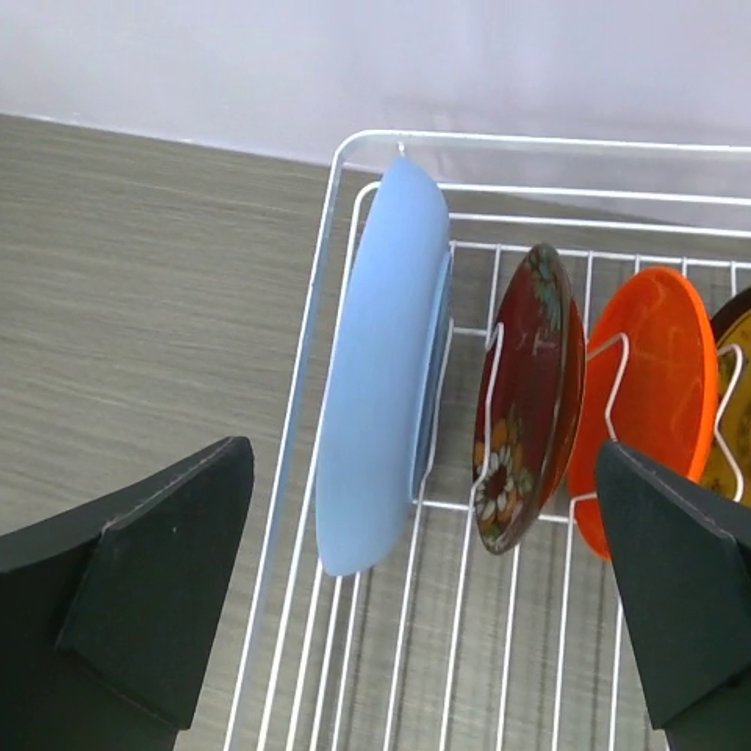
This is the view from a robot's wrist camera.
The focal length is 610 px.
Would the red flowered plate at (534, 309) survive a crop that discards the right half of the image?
no

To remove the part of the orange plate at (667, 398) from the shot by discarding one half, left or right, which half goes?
right

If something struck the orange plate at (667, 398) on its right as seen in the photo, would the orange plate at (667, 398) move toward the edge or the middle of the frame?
the middle

